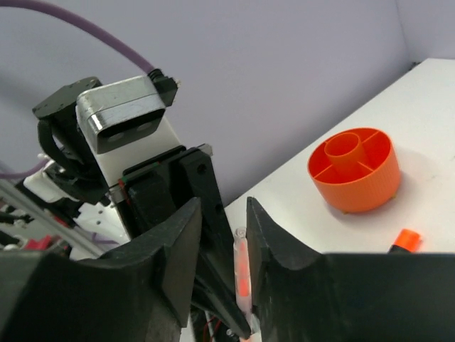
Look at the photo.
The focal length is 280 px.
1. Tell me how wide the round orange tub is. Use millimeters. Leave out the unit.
138
